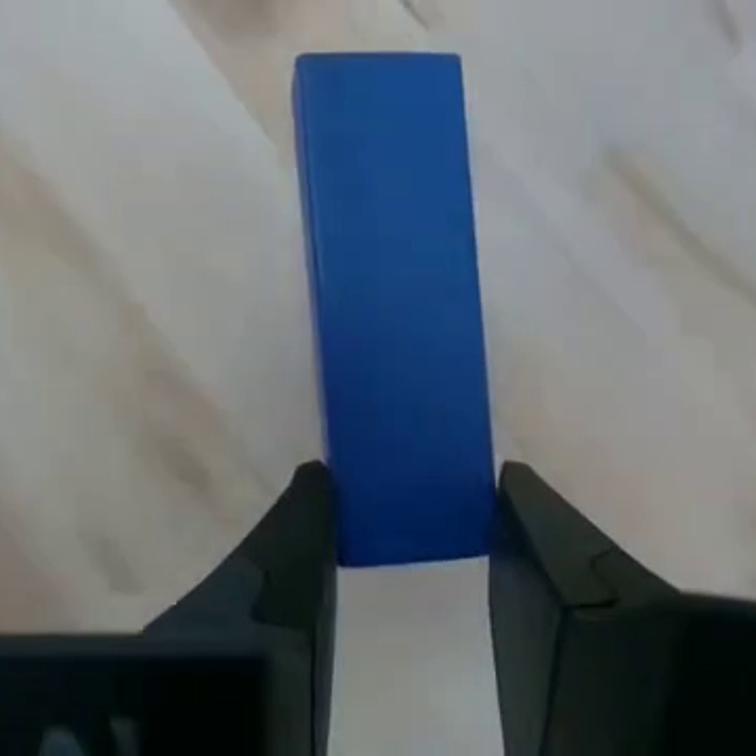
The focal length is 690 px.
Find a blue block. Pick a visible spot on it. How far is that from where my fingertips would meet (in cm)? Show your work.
Where the fingertips would meet: pixel (388, 499), depth ≈ 10.9 cm
Blue block: pixel (379, 101), depth ≈ 9.4 cm
Ahead = object depth − fingertip depth = 9.4 − 10.9 = -1.5 cm
Right of the fingertips ≈ -0.3 cm
Down from the fingertips ≈ -5.7 cm
Straight-line distance = √(ahead² + right² + down²) = √((-1.5)² + (-0.3)² + (-5.7)²) = 5.9 cm
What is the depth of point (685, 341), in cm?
13.2
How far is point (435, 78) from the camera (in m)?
0.093
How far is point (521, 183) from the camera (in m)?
0.136
